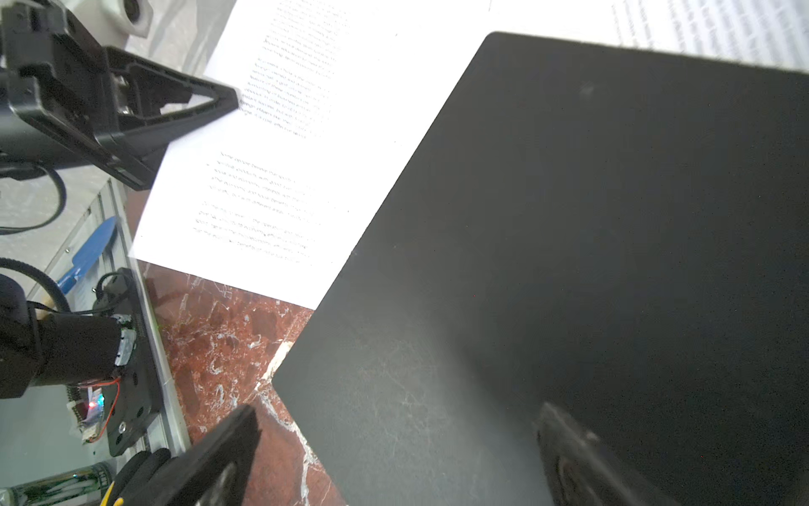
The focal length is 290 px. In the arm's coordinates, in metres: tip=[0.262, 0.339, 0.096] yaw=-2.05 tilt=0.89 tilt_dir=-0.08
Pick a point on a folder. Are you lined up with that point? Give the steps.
Folder: pixel (613, 219)
Spot straight below the gripper: (454, 393)
Gap right in the image ~ 0.093 m
Gap up in the image ~ 0.083 m
Image right, in the arm's axes = (cos(yaw), sin(yaw)) = (cos(-2.05), sin(-2.05)) = (-0.461, -0.887)
Image up, in the arm's axes = (-sin(yaw), cos(yaw)) = (0.887, -0.461)
Move = gap right * image right + gap up * image up = 0.093 * (-0.461, -0.887) + 0.083 * (0.887, -0.461) = (0.031, -0.121) m
Target = tip + move = (0.262, 0.339) + (0.031, -0.121) = (0.293, 0.218) m
Distance to move = sqrt(0.031**2 + (-0.121)**2) = 0.125 m
Lined up (within 0.02 m)? 0.125 >= 0.02, so no
